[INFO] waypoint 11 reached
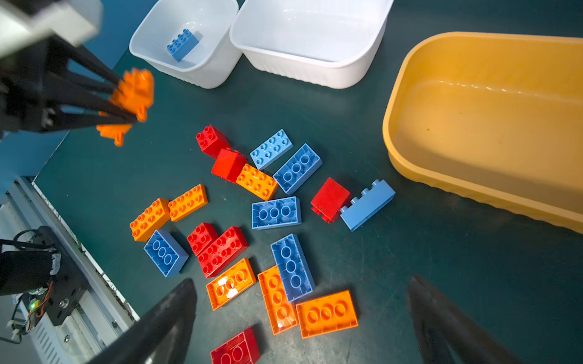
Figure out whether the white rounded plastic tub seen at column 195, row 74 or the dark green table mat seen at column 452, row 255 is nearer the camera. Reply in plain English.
The dark green table mat is the nearer one.
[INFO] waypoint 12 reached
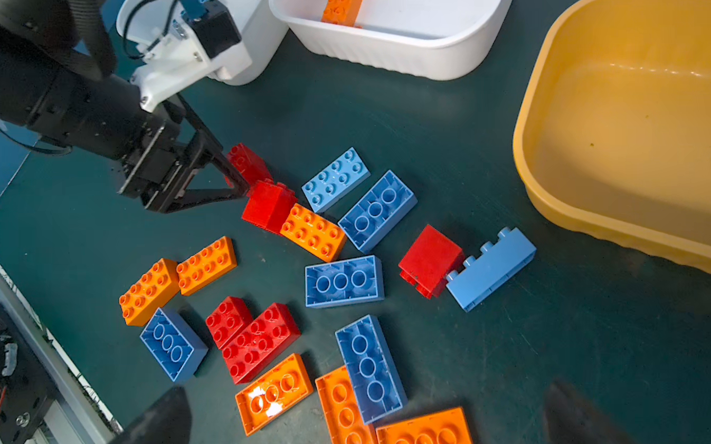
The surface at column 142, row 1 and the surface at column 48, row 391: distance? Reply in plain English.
Around 18.4 inches, point to point.
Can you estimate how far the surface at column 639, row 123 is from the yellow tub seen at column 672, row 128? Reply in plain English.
About 0.8 inches apart.
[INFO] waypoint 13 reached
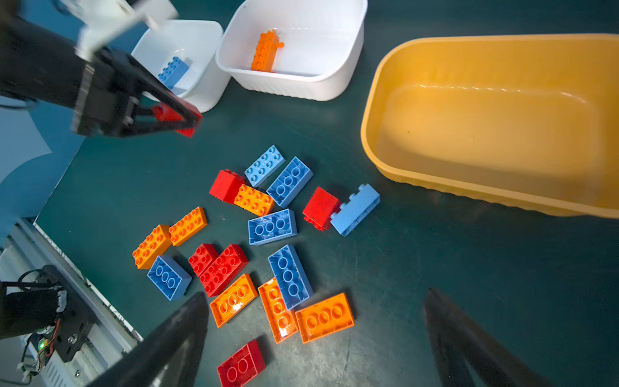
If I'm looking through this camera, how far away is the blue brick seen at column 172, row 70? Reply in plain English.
Estimated at 19.0 inches.
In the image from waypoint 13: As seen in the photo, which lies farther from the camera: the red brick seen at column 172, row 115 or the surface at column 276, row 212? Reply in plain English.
The surface at column 276, row 212 is further.
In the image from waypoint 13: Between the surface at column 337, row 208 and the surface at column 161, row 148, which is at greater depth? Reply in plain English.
The surface at column 161, row 148 is more distant.
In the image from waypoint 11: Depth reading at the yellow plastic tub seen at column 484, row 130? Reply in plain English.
It's roughly 10.1 inches from the lens.
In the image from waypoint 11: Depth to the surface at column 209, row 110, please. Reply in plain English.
Close to 16.1 inches.
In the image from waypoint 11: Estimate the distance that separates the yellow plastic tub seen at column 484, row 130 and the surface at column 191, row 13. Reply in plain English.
The distance is about 23.7 inches.
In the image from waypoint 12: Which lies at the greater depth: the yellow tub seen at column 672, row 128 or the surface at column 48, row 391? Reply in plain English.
Looks like the surface at column 48, row 391.
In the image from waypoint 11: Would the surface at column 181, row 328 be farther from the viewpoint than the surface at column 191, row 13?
No.
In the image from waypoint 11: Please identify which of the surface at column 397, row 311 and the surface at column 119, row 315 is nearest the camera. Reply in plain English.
The surface at column 397, row 311 is nearer the lens.
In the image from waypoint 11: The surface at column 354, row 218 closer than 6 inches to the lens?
No.
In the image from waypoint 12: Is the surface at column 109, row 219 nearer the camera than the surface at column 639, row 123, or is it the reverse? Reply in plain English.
It looks like the surface at column 639, row 123 is nearer.
